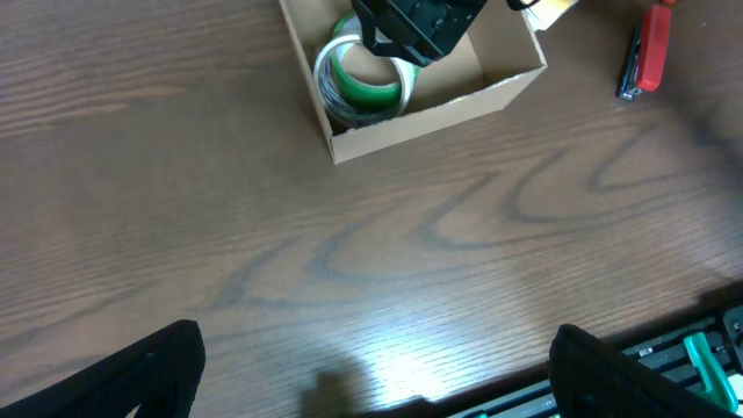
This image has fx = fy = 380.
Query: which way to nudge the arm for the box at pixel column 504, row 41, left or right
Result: right
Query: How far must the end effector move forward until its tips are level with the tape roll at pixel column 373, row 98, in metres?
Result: About 0.311m, forward only.
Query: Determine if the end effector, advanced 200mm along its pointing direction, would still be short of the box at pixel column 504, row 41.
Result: yes
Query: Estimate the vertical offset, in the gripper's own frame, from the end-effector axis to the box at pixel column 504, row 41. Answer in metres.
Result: It's 0.059m up.
